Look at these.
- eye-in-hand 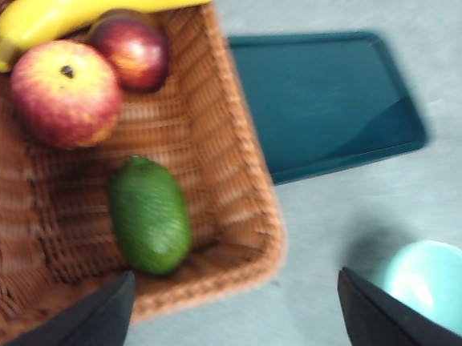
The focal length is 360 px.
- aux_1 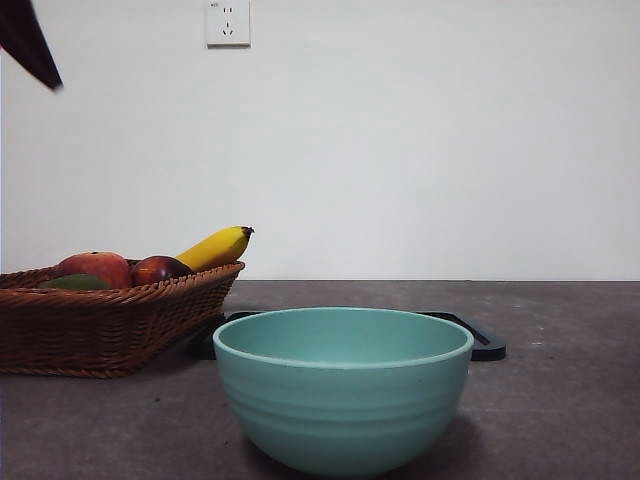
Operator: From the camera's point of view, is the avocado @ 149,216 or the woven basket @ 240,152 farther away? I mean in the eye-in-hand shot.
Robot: the woven basket
